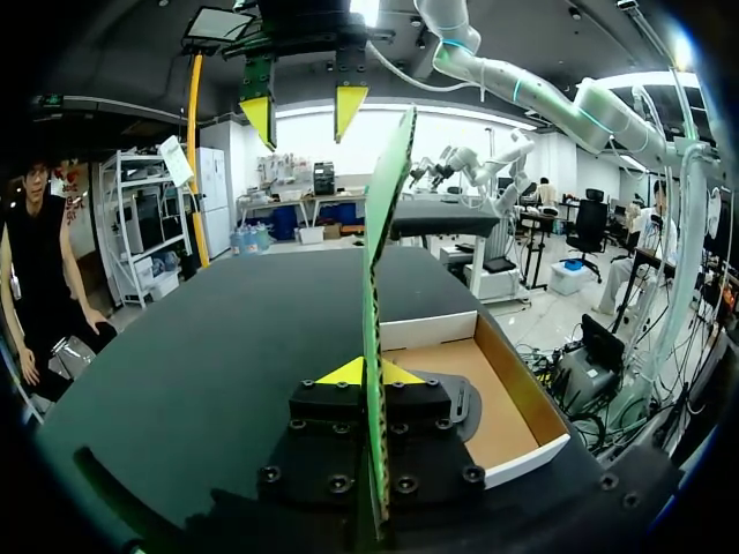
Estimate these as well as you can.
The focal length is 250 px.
how far away is the spot at (x=359, y=215) from the camera in this shot
I need it in centimetres.
Answer: 450
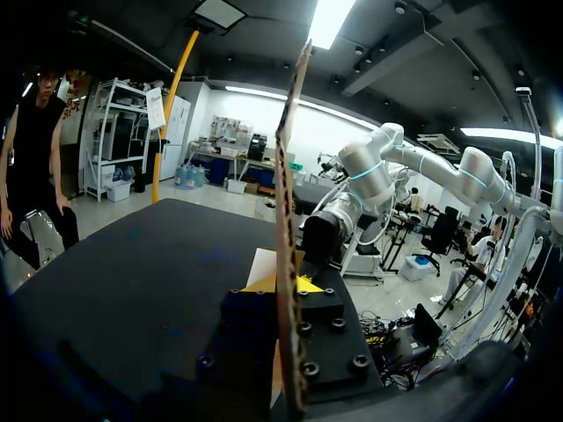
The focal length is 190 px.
how far away is the spot at (x=200, y=215) from the camera in this shot
I need it in centimetres.
Answer: 62
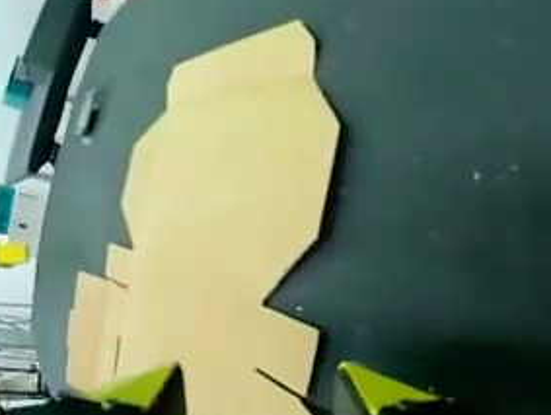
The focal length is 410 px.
how far away is the spot at (x=425, y=189) from the camera in this shot
I need it in centimetres.
Answer: 17
